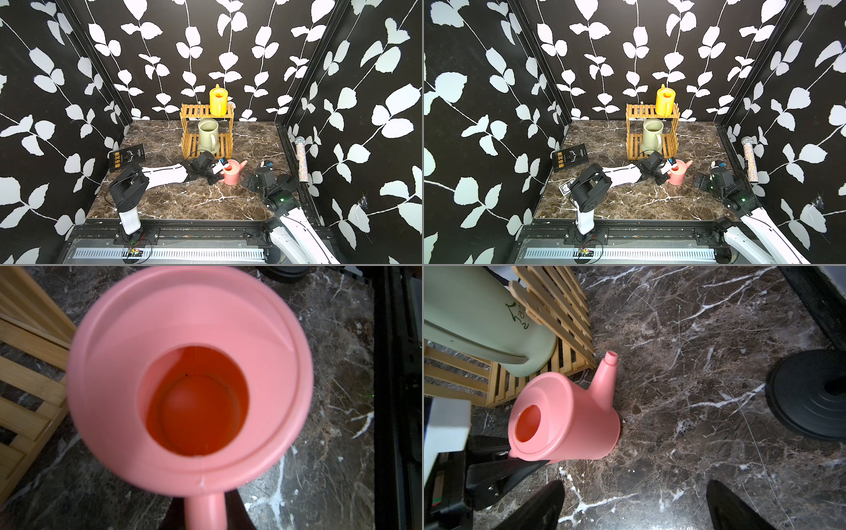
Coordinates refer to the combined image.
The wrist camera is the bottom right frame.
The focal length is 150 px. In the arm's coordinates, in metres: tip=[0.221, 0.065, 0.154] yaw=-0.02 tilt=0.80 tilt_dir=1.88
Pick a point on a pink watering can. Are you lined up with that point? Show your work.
Pink watering can: pixel (570, 416)
Spot straight below the gripper: (663, 464)
Error right in the image ≈ -0.072 m
Error up in the image ≈ 0.049 m
Image right, in the arm's axes = (cos(yaw), sin(yaw)) = (cos(-0.02), sin(-0.02)) = (1.000, -0.020)
Image up, in the arm's axes = (-sin(yaw), cos(yaw)) = (0.020, 1.000)
Move = error right × image right + error up × image up = -0.072 × (1.000, -0.020) + 0.049 × (0.020, 1.000) = (-0.071, 0.050) m
Goal = tip + move = (0.221, 0.065) + (-0.071, 0.050) = (0.150, 0.115) m
Length of the move = √((-0.071)² + 0.050²) = 0.087 m
Lined up (within 0.02 m)? 0.087 ≥ 0.02, so no
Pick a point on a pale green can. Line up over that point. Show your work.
Pale green can: pixel (476, 316)
Spot straight below the gripper: (663, 464)
Error right in the image ≈ -0.239 m
Error up in the image ≈ 0.190 m
Image right, in the arm's axes = (cos(yaw), sin(yaw)) = (cos(-0.02), sin(-0.02)) = (1.000, -0.020)
Image up, in the arm's axes = (-sin(yaw), cos(yaw)) = (0.020, 1.000)
Move = error right × image right + error up × image up = -0.239 × (1.000, -0.020) + 0.190 × (0.020, 1.000) = (-0.235, 0.195) m
Goal = tip + move = (0.221, 0.065) + (-0.235, 0.195) = (-0.014, 0.260) m
Length of the move = √((-0.235)² + 0.195²) = 0.305 m
Lined up before moving (within 0.02 m)? 0.305 ≥ 0.02, so no
